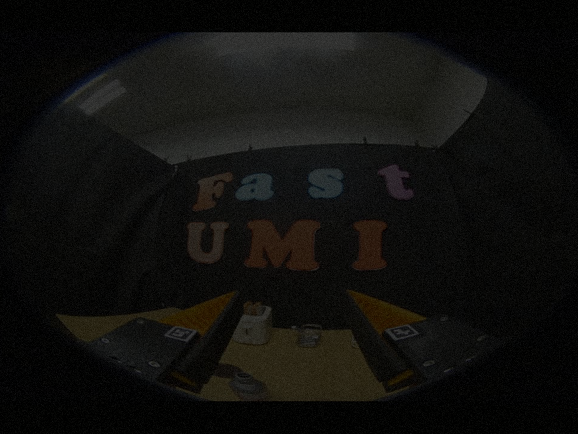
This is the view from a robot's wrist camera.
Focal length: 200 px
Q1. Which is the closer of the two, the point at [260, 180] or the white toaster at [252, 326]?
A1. The white toaster at [252, 326].

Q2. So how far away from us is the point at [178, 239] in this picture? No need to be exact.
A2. About 45 inches.

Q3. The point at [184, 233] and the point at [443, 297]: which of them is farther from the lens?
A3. The point at [184, 233].

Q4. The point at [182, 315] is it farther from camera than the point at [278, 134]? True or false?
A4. False.

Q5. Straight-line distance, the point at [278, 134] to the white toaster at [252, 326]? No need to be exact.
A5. About 64 inches.

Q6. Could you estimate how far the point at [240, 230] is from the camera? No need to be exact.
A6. About 41 inches.

